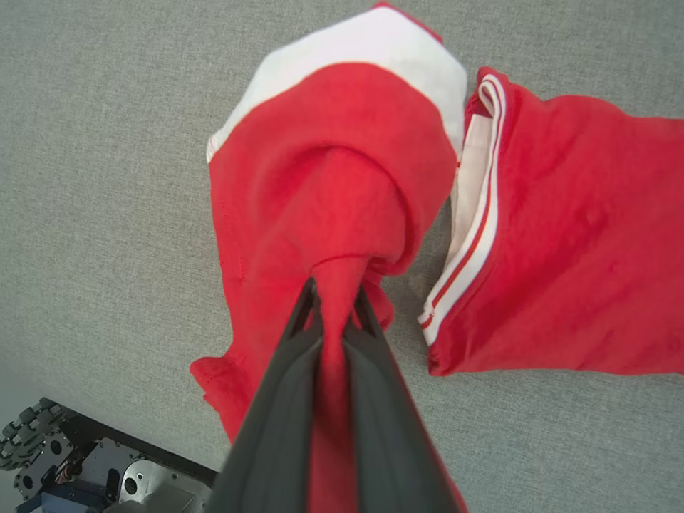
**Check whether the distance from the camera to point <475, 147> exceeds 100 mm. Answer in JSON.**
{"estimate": true}

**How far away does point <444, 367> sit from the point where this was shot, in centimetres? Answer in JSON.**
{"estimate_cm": 21.5}

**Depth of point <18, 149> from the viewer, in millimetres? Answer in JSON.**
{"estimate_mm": 270}

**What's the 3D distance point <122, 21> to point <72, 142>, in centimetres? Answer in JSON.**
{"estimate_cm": 10.0}

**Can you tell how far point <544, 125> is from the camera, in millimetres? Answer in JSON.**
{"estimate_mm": 205}

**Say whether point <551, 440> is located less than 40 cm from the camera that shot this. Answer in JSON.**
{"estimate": true}

